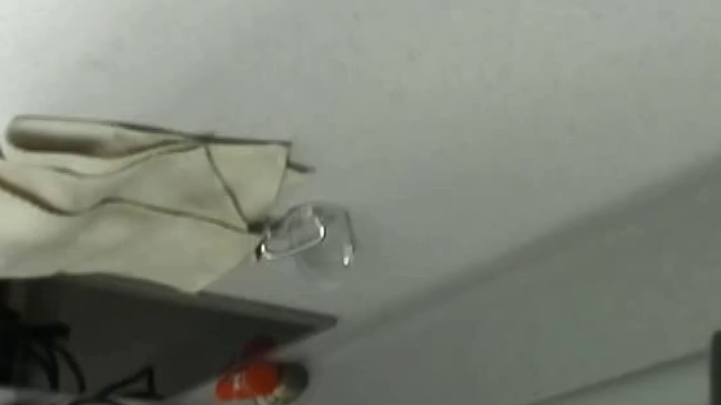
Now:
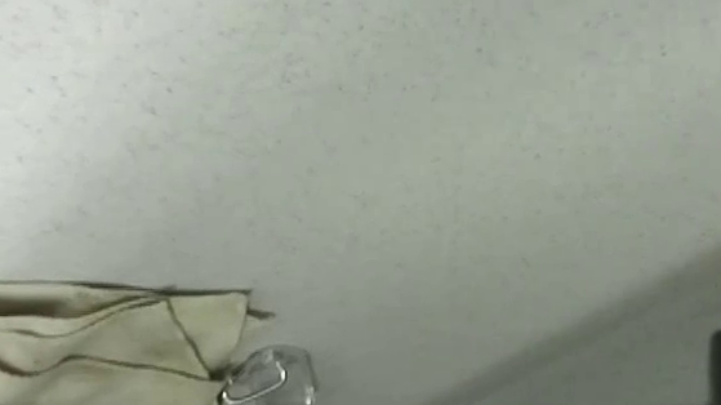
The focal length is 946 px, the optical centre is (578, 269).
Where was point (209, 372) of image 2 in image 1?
[248, 224]
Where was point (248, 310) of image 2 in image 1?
[288, 162]
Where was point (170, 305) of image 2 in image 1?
[209, 152]
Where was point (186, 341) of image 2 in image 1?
[225, 190]
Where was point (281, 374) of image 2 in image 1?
[320, 231]
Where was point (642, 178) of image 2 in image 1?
[705, 46]
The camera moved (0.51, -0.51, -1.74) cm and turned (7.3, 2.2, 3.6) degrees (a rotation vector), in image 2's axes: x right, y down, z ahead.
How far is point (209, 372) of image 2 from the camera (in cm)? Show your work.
Same point in image 1: (248, 224)
Lens distortion: small
With the camera's turn undone = (248, 224) rotated by (-7.3, -2.2, -3.6) degrees = (207, 367)
Shift in y = 367 - 372 = -5 px, too small to triangulate
Depth ~ 55.9 cm
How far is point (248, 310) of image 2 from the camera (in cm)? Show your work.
Same point in image 1: (288, 162)
Lens distortion: small
With the camera's turn undone = (288, 162) rotated by (-7.3, -2.2, -3.6) degrees = (247, 302)
Shift in y = 302 - 310 = -8 px, too small to triangulate
Depth ~ 52.5 cm
